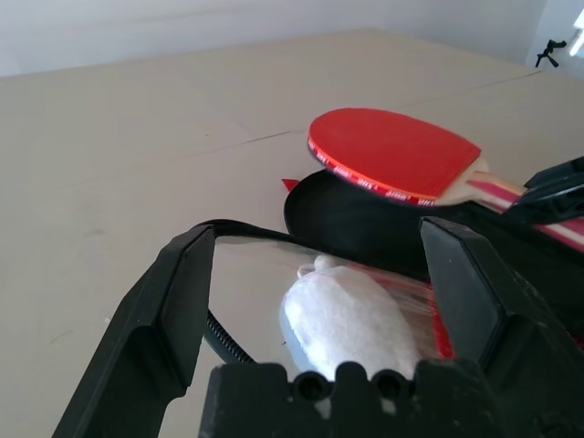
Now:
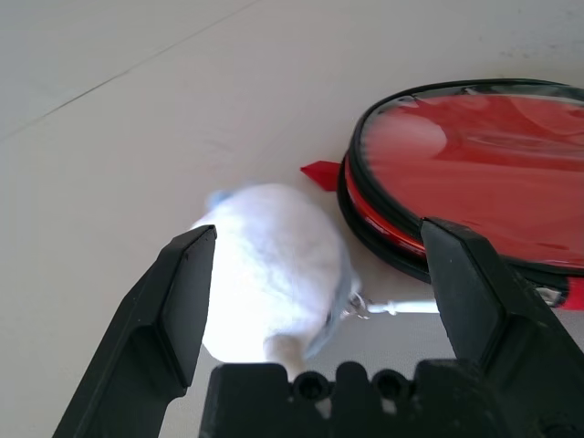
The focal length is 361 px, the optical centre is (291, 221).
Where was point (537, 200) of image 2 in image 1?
out of view
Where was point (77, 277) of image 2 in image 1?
[271, 282]
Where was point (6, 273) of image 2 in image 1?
[221, 262]
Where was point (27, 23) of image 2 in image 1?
[232, 83]
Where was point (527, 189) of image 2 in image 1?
out of view
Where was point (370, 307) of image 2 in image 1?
hidden
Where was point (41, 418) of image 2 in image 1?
hidden
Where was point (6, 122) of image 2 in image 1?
[218, 153]
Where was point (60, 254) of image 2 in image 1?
[259, 261]
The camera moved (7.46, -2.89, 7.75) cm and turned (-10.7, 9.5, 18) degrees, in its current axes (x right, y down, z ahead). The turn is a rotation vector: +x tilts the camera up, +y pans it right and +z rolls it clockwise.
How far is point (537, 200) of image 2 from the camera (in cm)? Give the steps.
Same point in image 1: out of view, so can't triangulate
Depth ≈ 20.2 cm
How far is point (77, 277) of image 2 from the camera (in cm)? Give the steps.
Same point in image 1: (271, 282)
Lens distortion: small
With the camera's turn undone = (271, 282) rotated by (10.7, -9.5, -18) degrees = (221, 228)
Parallax in x = 221 - 77 = 144 px
Pixels from centre = 221 - 291 = -70 px
Depth = (focal length * move right - pixels from centre * move ahead) / parallax = (361 * 7.46 - (-70) * 7.75) / 144 = (2693.06 - (-542.5)) / 144 = 3235.56 / 144 = 22.5 cm
